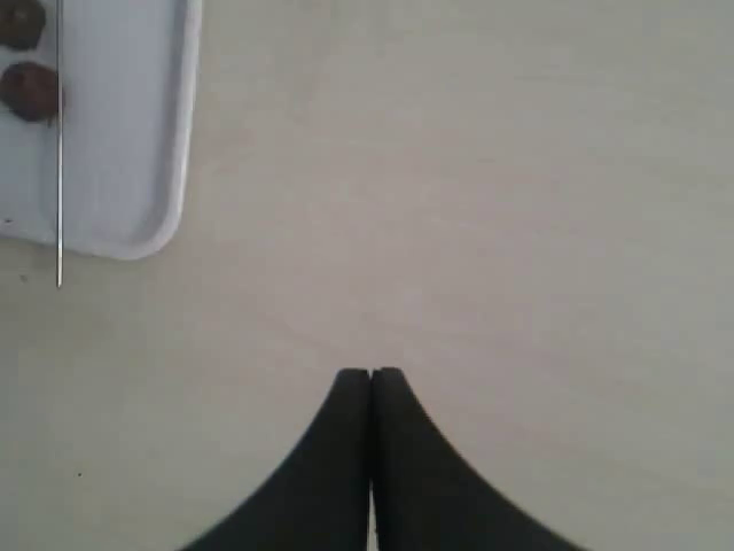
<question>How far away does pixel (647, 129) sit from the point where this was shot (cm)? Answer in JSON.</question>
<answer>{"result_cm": 21.9}</answer>
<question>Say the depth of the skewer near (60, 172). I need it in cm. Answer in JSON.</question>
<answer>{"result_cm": 28.6}</answer>
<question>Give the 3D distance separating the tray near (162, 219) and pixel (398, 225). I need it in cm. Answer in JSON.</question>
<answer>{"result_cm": 11.5}</answer>
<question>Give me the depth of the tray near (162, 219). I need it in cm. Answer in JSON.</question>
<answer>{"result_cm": 27.2}</answer>
